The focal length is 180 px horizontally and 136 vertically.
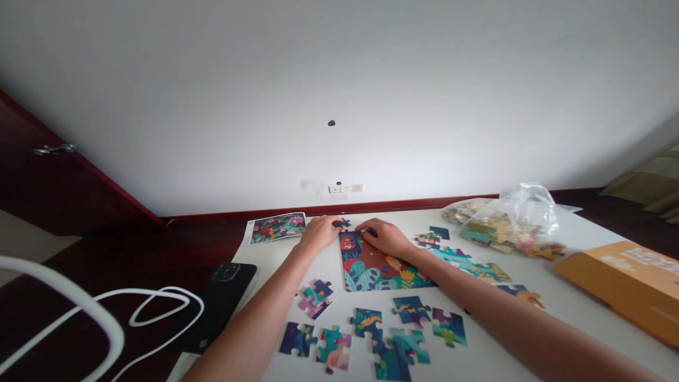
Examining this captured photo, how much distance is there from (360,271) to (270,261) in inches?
8.15

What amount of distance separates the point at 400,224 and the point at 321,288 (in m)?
0.288

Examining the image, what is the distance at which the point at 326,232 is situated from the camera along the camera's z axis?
0.410 metres

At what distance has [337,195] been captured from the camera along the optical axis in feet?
4.779

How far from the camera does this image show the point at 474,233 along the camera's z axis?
43.8 cm

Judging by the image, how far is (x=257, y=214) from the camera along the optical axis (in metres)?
1.747

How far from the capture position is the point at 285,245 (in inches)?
17.89

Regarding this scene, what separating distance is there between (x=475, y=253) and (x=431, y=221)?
129 mm

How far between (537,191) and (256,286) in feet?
2.075

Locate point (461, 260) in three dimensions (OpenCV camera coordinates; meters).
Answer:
(0.259, 0.196, 0.394)

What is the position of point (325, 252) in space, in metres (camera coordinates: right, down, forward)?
(-0.035, 0.197, 0.424)

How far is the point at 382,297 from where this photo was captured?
0.325m

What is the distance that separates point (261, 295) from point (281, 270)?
2.15 inches

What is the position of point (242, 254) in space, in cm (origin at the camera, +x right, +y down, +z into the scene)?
(-24.9, 21.4, 43.5)

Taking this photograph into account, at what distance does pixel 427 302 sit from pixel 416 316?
1.46 inches

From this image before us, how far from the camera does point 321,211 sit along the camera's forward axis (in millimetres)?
1783

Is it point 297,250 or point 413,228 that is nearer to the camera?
point 297,250

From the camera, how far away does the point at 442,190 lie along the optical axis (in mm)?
1510

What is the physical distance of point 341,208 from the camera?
5.950 feet
